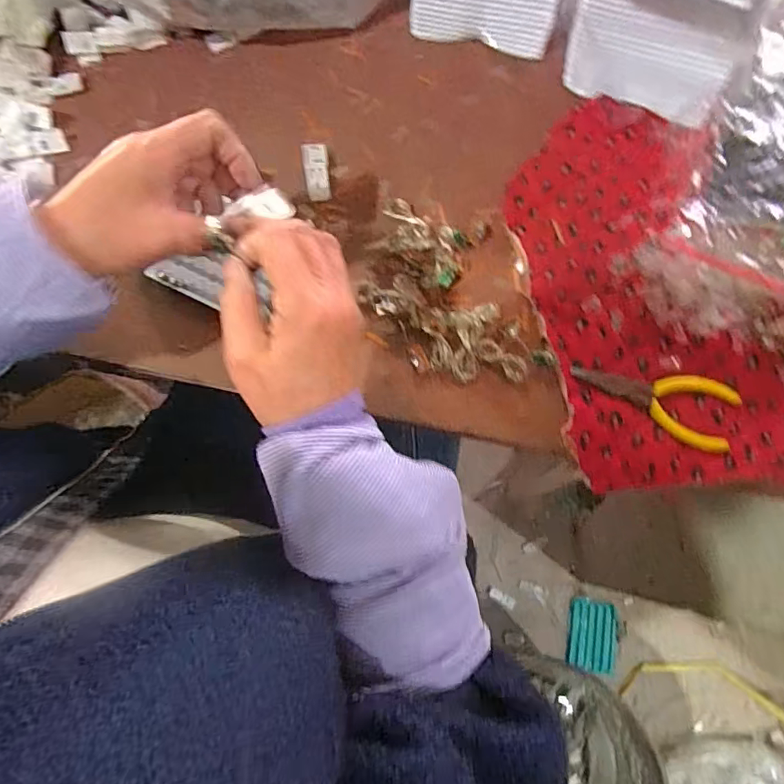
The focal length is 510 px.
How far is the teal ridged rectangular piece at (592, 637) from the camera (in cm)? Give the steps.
Edge pixels: (593, 599), (593, 674)
Physical size ≈ 14.8 cm
Size in the image = 674 - 599 = 75 px
Depth = focal length · physical size / size in the image = 510 · 14.8 / 75 = 100.6 cm
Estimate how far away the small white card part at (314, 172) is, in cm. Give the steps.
Edge pixels: (314, 143), (319, 202)
Physical size ≈ 5.3 cm
Size in the image = √((319 - 314)² + (202 - 143)²) = 59 px
Depth = focal length · physical size / size in the image = 510 · 5.3 / 59 = 45.8 cm
